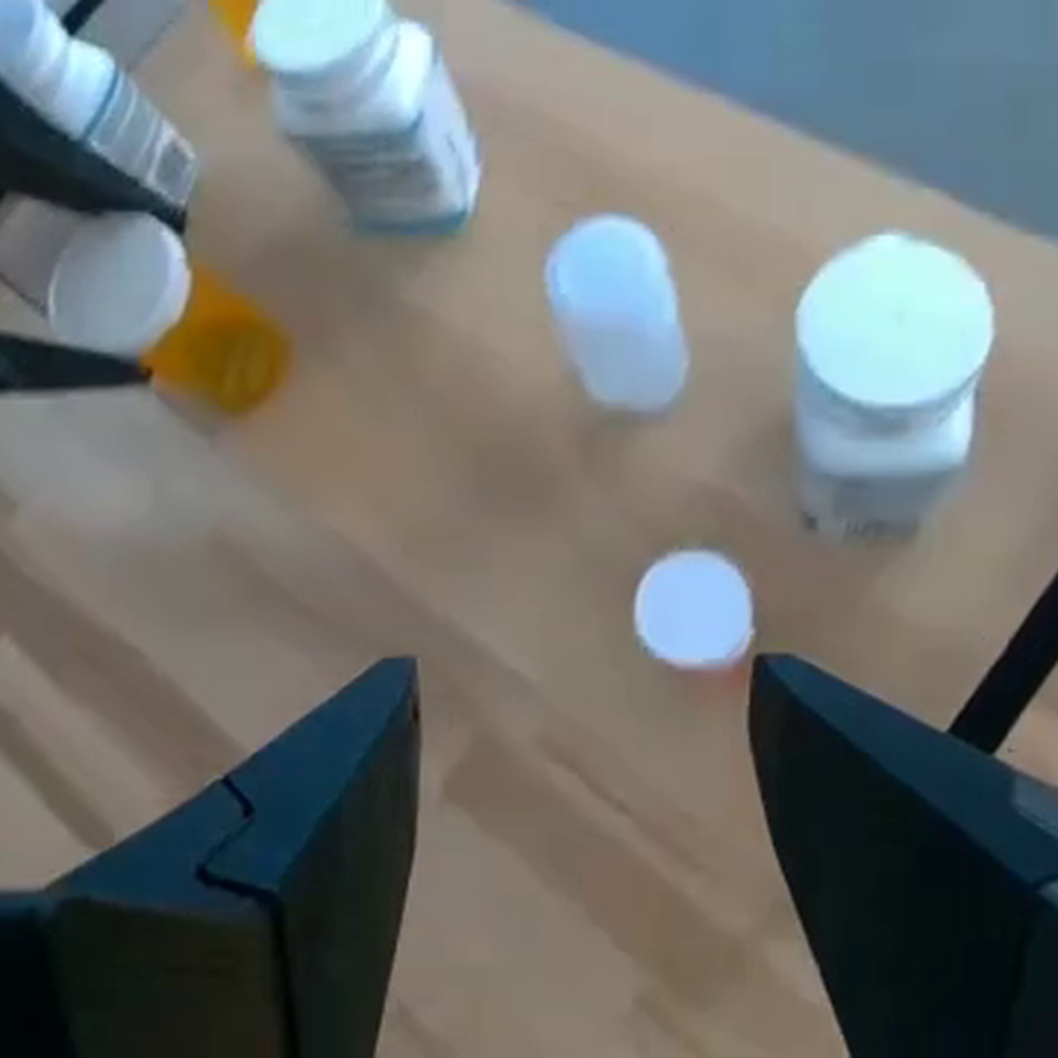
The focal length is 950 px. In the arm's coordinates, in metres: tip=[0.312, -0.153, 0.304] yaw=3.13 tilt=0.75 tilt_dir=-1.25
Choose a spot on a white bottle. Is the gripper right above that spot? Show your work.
White bottle: pixel (891, 307)
Going straight down, the gripper lands at: (726, 793)
Gap right in the picture ~ 0.048 m
Gap up in the picture ~ 0.092 m
Picture right, in the arm's axes = (cos(yaw), sin(yaw)) = (cos(3.13), sin(3.13)) = (-1.000, 0.012)
Picture up, in the arm's axes = (-sin(yaw), cos(yaw)) = (-0.012, -1.000)
Move = gap right * picture right + gap up * picture up = 0.048 * (-1.000, 0.012) + 0.092 * (-0.012, -1.000) = (-0.049, -0.091) m
Goal = tip + move = (0.312, -0.153) + (-0.049, -0.091) = (0.263, -0.244) m
Length of the move = sqrt((-0.049)**2 + (-0.091)**2) = 0.103 m
Lined up (within 0.02 m)? 0.103 >= 0.02, so no
